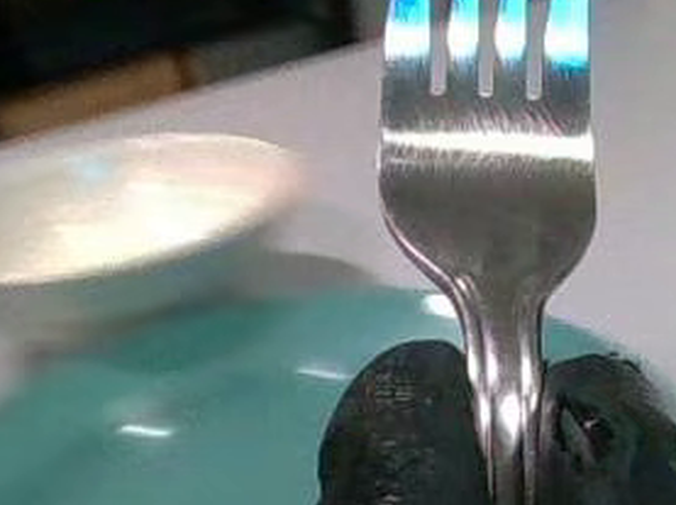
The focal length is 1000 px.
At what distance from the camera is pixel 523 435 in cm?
8.9

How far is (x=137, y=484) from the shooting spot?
12.43 inches

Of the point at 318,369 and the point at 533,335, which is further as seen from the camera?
the point at 318,369

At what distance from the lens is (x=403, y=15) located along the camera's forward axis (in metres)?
0.13

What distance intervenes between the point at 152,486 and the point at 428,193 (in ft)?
0.74

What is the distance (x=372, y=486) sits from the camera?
6.9cm

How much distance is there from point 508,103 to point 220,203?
0.33m

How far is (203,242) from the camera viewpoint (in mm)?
361

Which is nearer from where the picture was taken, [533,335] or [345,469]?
[345,469]

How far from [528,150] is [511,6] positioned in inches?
0.80

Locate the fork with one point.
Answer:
(489, 96)

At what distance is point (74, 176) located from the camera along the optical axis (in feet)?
1.55

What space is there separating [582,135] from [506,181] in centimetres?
1.1

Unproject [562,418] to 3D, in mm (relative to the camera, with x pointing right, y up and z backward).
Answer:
(18, -13, -78)

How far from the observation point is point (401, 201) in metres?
0.11

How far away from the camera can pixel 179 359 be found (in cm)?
35.6

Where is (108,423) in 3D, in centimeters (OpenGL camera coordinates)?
(-7.6, -5.8, -33.7)

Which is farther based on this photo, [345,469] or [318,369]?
[318,369]
